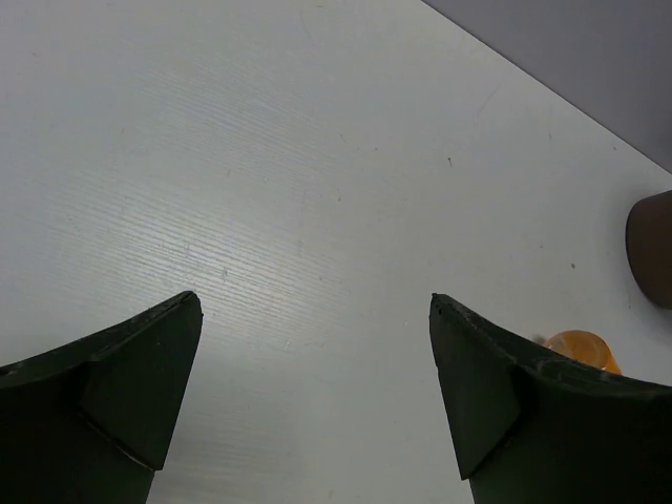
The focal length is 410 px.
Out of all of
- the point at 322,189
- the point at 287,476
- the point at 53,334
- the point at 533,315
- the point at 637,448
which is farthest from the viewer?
the point at 533,315

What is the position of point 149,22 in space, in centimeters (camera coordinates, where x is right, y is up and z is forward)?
(-13.8, 18.0, 31.5)

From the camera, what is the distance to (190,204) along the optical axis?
1.009ft

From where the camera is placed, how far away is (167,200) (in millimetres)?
301

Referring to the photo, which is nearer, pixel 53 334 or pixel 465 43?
pixel 53 334

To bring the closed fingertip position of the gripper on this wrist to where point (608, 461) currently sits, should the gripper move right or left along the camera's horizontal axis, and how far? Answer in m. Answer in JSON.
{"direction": "right", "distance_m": 0.044}

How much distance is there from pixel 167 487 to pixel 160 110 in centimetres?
26.7

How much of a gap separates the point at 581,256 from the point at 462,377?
0.46 m

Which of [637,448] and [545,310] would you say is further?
[545,310]

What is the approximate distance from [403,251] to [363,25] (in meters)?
0.23

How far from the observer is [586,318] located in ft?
1.57

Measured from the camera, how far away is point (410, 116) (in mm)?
411

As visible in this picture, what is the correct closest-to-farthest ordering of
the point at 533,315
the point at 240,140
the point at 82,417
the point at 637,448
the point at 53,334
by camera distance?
the point at 637,448
the point at 82,417
the point at 53,334
the point at 240,140
the point at 533,315

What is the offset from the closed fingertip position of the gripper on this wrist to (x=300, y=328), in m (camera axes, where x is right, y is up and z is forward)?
(-0.016, -0.041, 0.180)

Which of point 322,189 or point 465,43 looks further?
point 465,43

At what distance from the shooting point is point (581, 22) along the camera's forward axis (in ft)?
1.41

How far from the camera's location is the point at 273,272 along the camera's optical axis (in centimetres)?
32.7

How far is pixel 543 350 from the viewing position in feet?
0.29

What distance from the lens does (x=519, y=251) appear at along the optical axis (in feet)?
1.47

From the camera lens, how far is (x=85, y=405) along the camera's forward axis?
0.08m

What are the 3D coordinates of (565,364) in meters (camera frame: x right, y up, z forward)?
(0.048, -0.022, 0.083)

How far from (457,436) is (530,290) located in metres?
0.38

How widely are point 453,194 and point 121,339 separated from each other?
1.232ft

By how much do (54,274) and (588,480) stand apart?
29.7 cm

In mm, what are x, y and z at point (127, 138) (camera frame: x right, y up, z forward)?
(-145, 85, 296)

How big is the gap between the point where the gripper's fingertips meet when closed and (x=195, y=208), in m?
0.19

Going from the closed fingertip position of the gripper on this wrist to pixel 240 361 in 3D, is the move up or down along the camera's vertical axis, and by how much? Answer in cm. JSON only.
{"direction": "down", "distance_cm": 6.2}
